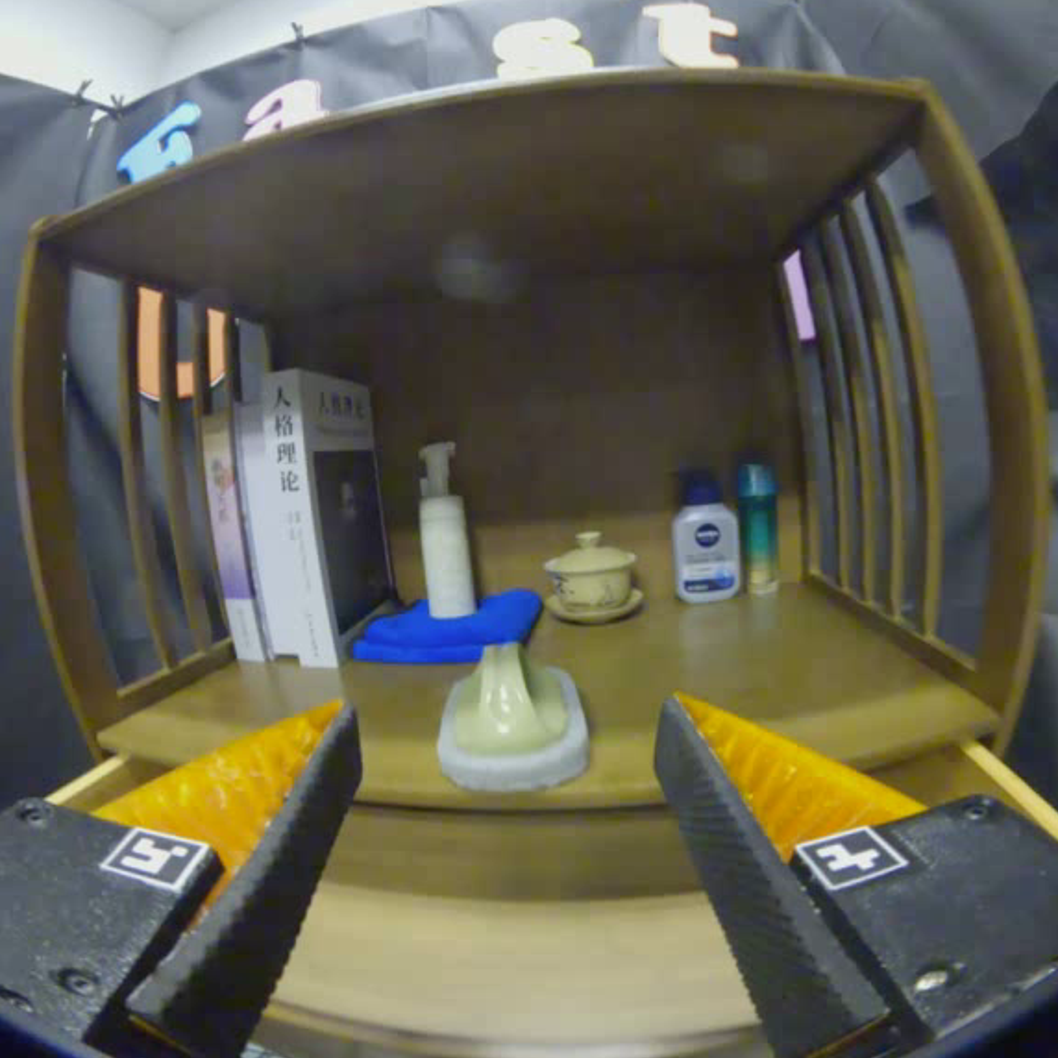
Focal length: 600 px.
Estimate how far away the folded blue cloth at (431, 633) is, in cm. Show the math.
Actual span ≈ 15.4 cm
Edges: (354, 643), (536, 620)
Apparent span = √((536 - 354)² + (643 - 620)²) = 183 px
Distance from the camera = focal length · actual span / apparent span = 600 · 15.4 / 183 = 50.5 cm
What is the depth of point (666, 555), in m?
0.566
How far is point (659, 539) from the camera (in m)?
0.566
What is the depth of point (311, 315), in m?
0.579
